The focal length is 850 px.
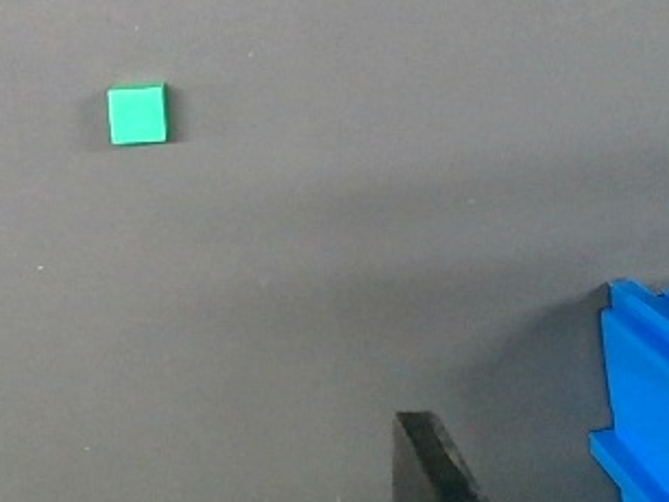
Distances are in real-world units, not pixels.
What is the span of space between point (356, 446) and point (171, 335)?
16.4 cm

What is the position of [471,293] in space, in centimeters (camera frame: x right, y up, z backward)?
(9.6, -2.9, -63.7)

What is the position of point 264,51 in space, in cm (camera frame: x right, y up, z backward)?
(-4.7, 13.5, -56.3)

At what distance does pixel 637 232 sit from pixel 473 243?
0.382ft

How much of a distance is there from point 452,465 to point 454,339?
51.5 cm

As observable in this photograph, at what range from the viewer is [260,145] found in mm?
583

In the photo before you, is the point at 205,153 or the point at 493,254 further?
the point at 493,254

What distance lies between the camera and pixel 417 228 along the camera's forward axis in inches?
24.27

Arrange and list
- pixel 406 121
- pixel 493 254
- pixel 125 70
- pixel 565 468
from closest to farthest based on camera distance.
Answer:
pixel 125 70
pixel 406 121
pixel 493 254
pixel 565 468

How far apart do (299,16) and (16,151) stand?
8.53 inches

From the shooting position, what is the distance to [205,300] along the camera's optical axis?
2.006 feet

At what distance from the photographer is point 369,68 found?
57.7 centimetres

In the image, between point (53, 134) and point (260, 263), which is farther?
point (260, 263)

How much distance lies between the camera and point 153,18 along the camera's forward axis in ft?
1.790

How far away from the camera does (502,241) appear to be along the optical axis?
628 millimetres

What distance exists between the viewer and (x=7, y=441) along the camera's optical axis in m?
0.623

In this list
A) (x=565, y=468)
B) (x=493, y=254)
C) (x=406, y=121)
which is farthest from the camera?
(x=565, y=468)

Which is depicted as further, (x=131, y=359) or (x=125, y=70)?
(x=131, y=359)

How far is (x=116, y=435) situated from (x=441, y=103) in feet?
1.111

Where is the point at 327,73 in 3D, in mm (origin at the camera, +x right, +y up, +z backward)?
(-5, 121, -574)

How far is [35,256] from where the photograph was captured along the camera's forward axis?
584 millimetres

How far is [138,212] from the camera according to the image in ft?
1.920

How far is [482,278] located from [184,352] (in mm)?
222
